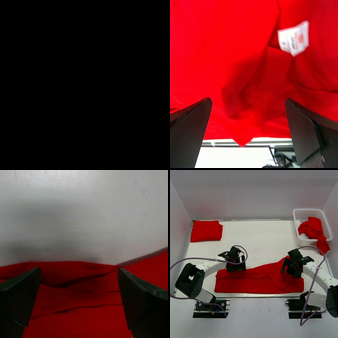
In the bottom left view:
the cloth at (x=89, y=303) left-right relation to gripper ... right
